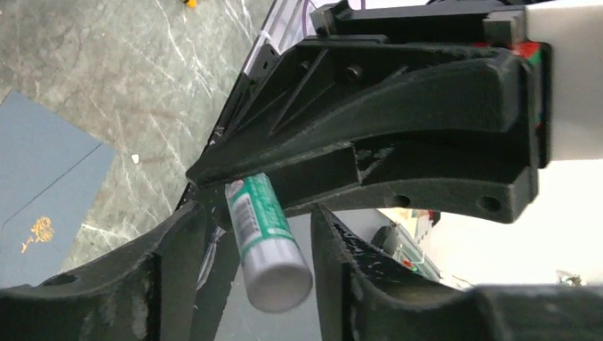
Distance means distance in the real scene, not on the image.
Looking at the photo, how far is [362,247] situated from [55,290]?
0.226ft

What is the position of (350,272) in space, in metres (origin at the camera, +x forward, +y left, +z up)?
(0.083, -0.010, -0.022)

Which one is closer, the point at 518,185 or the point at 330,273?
the point at 330,273

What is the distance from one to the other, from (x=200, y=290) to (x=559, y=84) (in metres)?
0.423

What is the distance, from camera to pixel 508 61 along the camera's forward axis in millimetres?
110

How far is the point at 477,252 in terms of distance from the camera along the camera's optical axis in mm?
2034

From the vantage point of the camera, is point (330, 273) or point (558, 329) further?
point (330, 273)

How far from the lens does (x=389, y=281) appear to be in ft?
0.254

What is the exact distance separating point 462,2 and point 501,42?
33 mm

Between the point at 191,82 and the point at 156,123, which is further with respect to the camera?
the point at 191,82

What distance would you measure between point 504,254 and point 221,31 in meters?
1.929

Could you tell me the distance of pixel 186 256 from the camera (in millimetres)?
112

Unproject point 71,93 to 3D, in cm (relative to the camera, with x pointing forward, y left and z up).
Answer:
(36.8, 23.2, 7.8)

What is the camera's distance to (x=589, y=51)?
11.5 cm

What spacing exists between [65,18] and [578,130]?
437mm

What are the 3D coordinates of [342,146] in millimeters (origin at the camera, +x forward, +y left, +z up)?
(143, -15, 9)

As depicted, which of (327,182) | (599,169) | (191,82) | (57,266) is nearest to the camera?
(327,182)

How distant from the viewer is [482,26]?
0.429 ft

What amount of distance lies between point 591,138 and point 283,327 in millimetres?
511

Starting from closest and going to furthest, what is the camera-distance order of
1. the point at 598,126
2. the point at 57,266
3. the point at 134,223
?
the point at 598,126
the point at 57,266
the point at 134,223

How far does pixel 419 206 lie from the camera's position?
15.7cm

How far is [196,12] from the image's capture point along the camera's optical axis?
0.519 metres

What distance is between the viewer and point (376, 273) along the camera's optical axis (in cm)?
8.3
